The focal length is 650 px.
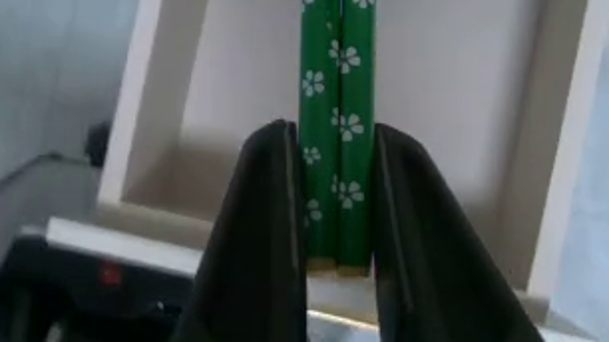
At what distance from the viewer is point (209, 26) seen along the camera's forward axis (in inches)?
25.56

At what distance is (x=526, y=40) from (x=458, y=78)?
0.07m

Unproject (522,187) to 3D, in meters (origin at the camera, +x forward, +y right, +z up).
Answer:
(0.567, 0.187, -0.014)

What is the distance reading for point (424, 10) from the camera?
2.095ft

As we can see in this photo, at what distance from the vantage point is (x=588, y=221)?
1020 mm

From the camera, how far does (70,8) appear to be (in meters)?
1.02

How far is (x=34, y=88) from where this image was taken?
103.6 cm

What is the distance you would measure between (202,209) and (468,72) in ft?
0.96

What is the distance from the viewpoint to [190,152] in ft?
2.16

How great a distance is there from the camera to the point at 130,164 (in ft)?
1.71

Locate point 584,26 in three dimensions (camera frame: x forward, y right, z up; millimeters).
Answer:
(498, 211, 110)

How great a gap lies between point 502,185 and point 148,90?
13.56 inches

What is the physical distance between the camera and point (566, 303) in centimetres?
102.5

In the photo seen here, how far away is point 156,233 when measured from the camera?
1.671 feet

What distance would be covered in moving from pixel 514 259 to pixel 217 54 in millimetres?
339

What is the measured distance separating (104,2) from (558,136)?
0.76 meters

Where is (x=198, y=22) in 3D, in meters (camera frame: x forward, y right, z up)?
(0.626, -0.103, 0.144)

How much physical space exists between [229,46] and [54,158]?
0.34m
